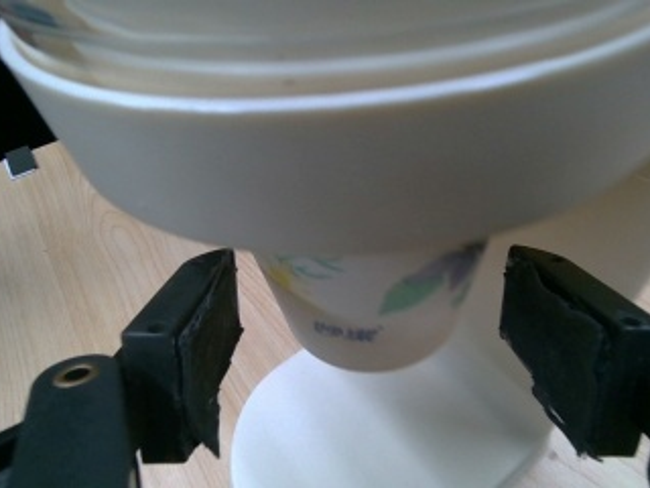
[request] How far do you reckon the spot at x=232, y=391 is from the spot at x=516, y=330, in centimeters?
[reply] 16.6 centimeters
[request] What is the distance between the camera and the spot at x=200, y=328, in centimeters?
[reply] 7.3 centimeters
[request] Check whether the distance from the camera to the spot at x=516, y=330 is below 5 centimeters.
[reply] no
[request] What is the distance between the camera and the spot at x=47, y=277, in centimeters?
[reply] 29.2 centimeters
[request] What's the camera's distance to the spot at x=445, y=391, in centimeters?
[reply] 19.5 centimeters
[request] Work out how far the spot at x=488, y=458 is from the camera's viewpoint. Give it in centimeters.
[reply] 17.6 centimeters
